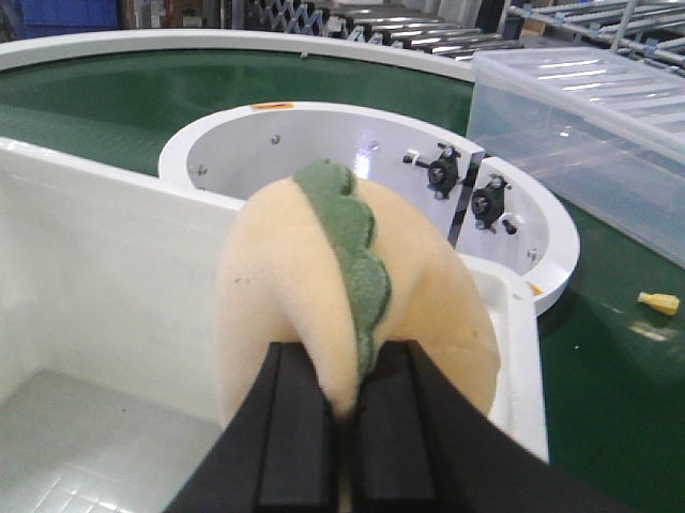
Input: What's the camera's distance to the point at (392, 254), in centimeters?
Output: The depth is 11.5 cm.
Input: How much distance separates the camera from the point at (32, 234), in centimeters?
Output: Roughly 40.1 cm.
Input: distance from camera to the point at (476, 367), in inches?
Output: Roughly 5.3 in.
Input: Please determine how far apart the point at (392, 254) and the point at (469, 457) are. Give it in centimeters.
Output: About 4.9 cm apart.
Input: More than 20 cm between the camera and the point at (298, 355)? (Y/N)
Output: N
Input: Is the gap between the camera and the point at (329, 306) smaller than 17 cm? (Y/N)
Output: Y
